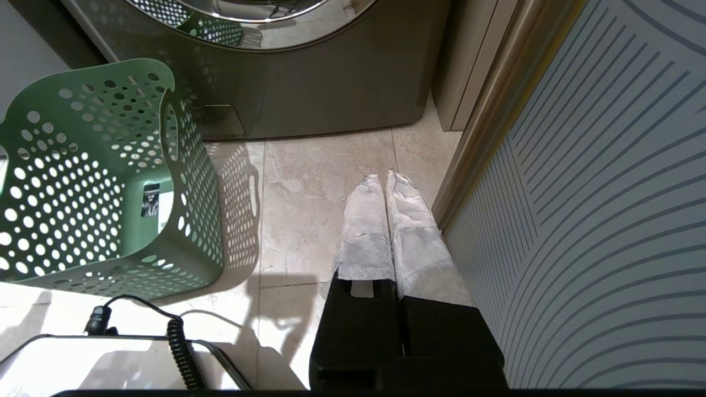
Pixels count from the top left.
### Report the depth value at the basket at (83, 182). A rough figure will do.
Roughly 28 inches

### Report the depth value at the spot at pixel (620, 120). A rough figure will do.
Roughly 9 inches

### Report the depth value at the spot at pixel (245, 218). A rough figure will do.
Roughly 33 inches

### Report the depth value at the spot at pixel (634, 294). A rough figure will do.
Roughly 9 inches

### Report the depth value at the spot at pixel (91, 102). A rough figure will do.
Roughly 27 inches

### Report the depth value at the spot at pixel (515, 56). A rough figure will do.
Roughly 9 inches

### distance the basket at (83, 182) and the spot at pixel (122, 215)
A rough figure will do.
Roughly 5 inches

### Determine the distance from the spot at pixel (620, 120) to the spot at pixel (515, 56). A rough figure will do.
Roughly 3 inches

